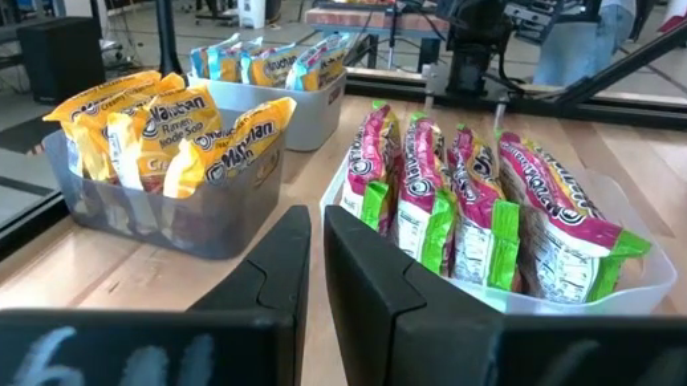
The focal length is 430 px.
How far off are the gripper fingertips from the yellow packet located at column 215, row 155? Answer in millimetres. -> My estimate: 219mm.
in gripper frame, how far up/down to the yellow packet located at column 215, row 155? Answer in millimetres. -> Move the gripper 56mm down.
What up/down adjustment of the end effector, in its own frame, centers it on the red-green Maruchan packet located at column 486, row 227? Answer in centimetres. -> Go 6.5cm down.
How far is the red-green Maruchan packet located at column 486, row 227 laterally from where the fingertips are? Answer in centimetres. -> Probably 10.3cm to the right.
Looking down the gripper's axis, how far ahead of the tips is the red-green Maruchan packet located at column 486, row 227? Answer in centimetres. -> Around 11.3cm forward.
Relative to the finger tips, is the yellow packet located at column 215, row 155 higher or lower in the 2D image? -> In the 2D image, the yellow packet located at column 215, row 155 appears higher than the finger tips.
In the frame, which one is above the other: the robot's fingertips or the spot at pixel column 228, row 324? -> The robot's fingertips appear above the spot at pixel column 228, row 324 in the frame.
